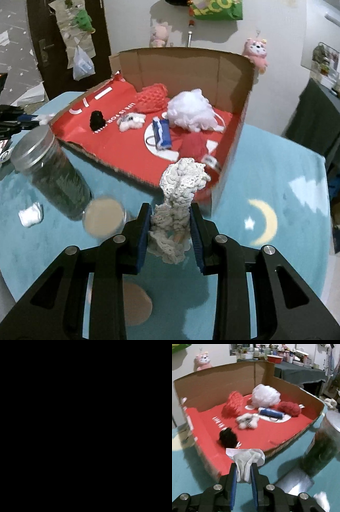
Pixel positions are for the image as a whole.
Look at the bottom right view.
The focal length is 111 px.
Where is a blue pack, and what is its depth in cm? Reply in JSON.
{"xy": [271, 413], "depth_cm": 31.2}
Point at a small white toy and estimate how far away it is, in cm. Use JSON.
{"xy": [248, 420], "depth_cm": 28.4}
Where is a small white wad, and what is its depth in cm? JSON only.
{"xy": [322, 499], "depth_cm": 13.9}
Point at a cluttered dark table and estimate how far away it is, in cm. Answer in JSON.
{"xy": [297, 368], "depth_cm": 82.5}
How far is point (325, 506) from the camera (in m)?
0.127
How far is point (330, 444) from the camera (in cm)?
13.1
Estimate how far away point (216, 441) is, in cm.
25.2
